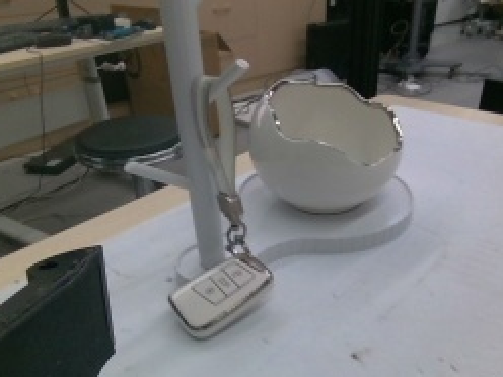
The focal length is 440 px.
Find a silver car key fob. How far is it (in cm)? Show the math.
Location: (220, 296)
Edge pixels: (183, 319), (266, 268)
Span in the image = √((266 − 183)² + (319 − 268)²) = 97 px
Actual span ≈ 6.8 cm
Distance = focal length × actual span / span in the image = 440 × 6.8 / 97 = 30.8 cm
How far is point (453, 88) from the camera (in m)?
3.399
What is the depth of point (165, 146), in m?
1.152
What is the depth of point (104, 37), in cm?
142.0
